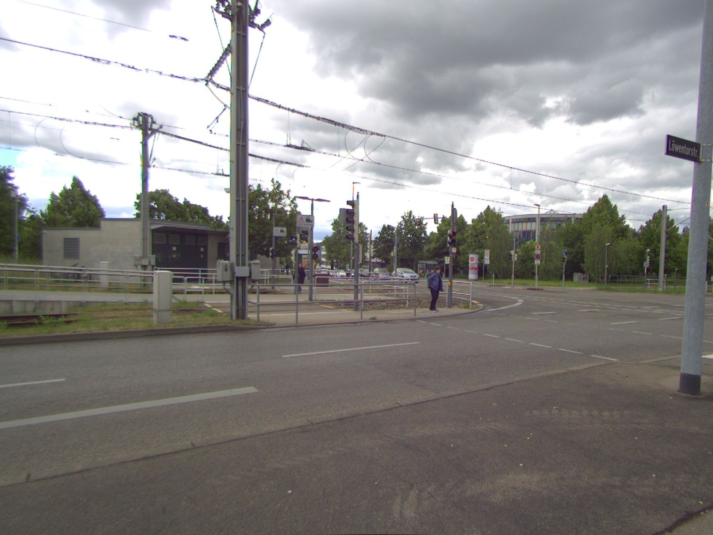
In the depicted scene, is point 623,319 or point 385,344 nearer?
point 385,344

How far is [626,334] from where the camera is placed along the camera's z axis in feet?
32.2

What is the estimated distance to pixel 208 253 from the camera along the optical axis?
32.8 m

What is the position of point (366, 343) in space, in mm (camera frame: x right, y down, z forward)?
(194, 1399, 8326)

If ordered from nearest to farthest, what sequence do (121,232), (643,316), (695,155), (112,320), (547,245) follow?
(695,155)
(112,320)
(643,316)
(121,232)
(547,245)

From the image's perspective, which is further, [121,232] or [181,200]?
[181,200]

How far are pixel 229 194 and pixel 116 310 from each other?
5142 mm

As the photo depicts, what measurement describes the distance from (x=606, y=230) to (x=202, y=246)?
48823 millimetres

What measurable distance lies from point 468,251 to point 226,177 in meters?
57.3

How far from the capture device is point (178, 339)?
8560mm

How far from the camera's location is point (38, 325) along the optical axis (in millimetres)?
9495

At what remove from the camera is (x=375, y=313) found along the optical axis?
13.0 metres

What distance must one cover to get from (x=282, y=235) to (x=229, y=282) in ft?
64.8

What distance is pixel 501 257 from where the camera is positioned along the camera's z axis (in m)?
63.0

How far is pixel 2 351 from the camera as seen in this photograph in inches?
290

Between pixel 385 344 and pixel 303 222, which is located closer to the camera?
pixel 385 344

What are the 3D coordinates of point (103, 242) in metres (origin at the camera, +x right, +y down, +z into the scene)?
(-15.81, -1.49, 28.34)

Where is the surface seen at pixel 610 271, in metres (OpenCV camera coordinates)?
(39.55, 0.61, 66.30)

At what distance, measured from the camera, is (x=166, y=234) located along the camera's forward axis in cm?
2876

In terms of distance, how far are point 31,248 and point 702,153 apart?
133ft

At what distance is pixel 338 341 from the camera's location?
8.55 meters

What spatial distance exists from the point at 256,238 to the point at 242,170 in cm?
2179

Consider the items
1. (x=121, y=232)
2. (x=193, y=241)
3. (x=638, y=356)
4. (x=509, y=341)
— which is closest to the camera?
(x=638, y=356)
